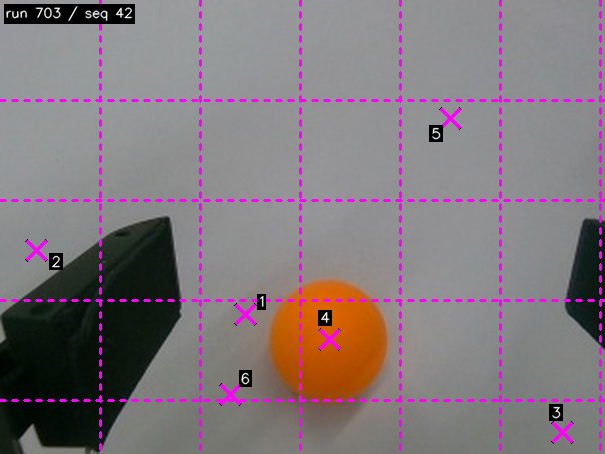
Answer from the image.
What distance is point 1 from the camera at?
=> 16 cm
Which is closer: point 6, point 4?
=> point 4
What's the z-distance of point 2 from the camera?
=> 17 cm
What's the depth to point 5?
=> 23 cm
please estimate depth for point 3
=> 15 cm
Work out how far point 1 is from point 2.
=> 9 cm
